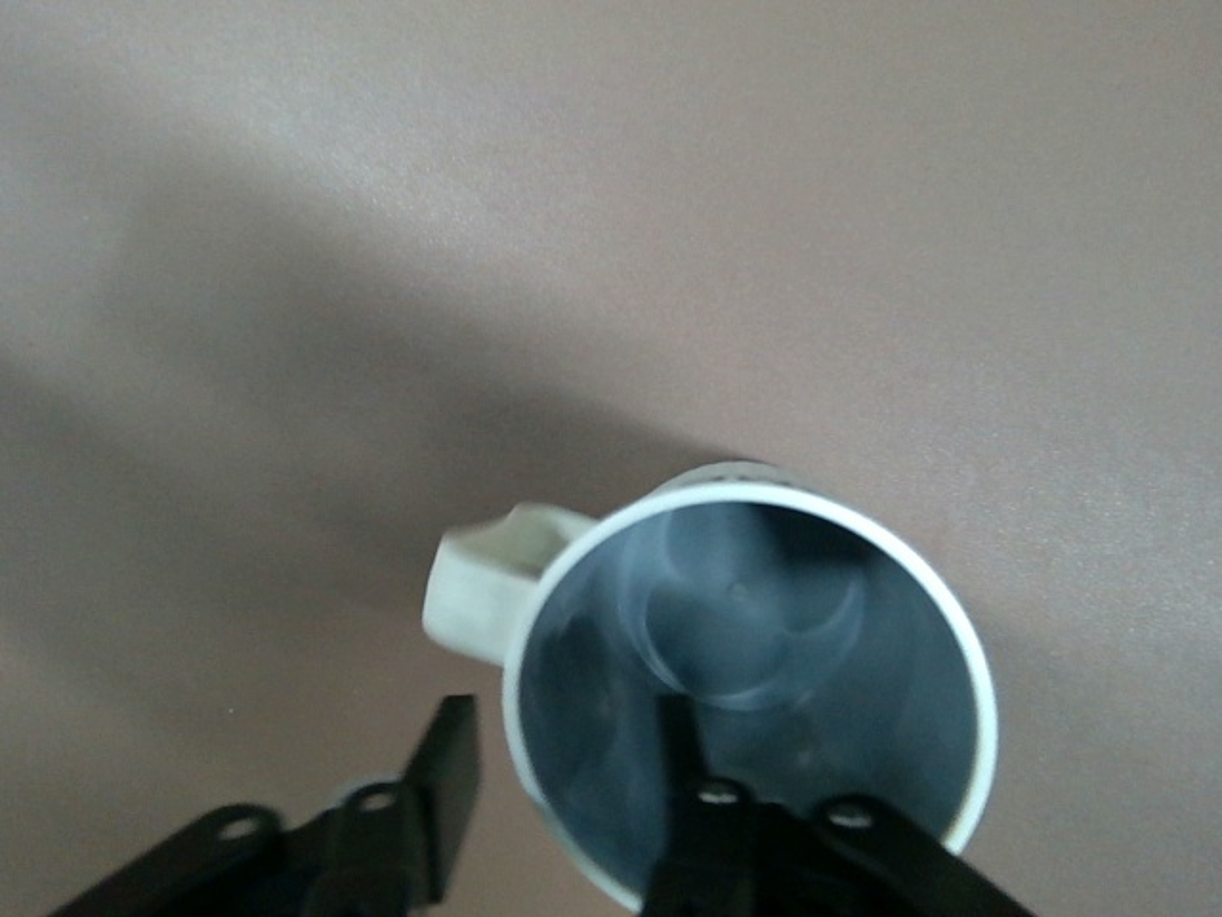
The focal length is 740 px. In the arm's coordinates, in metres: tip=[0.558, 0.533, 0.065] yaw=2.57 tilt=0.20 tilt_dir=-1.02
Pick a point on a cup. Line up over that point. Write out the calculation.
Cup: pixel (736, 591)
Spot straight below the gripper: (567, 730)
Offset right in the picture ≈ 0.036 m
Offset up in the picture ≈ 0.021 m
Picture right, in the arm's axes = (cos(yaw), sin(yaw)) = (cos(2.57), sin(2.57)) = (-0.841, 0.541)
Picture up, in the arm's axes = (-sin(yaw), cos(yaw)) = (-0.541, -0.841)
Move = offset right × picture right + offset up × picture up = 0.036 × (-0.841, 0.541) + 0.021 × (-0.541, -0.841) = (-0.042, 0.002) m
Target = tip + move = (0.558, 0.533) + (-0.042, 0.002) = (0.516, 0.535) m
Length of the move = √((-0.042)² + 0.002²) = 0.042 m
Lined up to begin with (within 0.02 m)? 0.042 ≥ 0.02, so no
